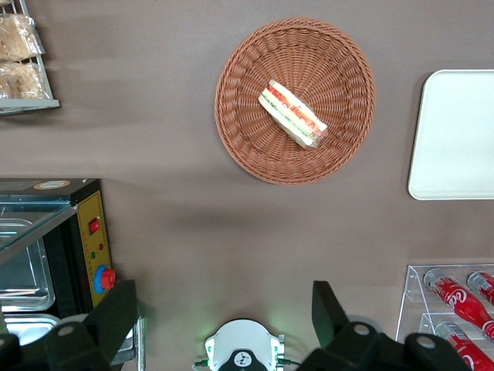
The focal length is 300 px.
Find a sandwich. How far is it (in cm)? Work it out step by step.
Pixel: (293, 114)
Endpoints: (282, 125), (303, 103)
Span in pixels = √((303 - 282)² + (125 - 103)²) = 30 px
Actual span ≈ 5.2 cm
Distance = focal length · actual span / span in pixels = 300 · 5.2 / 30 = 52.0 cm
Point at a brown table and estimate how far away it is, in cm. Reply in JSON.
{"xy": [177, 216], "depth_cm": 66.1}
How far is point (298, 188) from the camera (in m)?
0.648
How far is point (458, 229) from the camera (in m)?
0.682
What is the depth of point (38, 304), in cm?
58.4
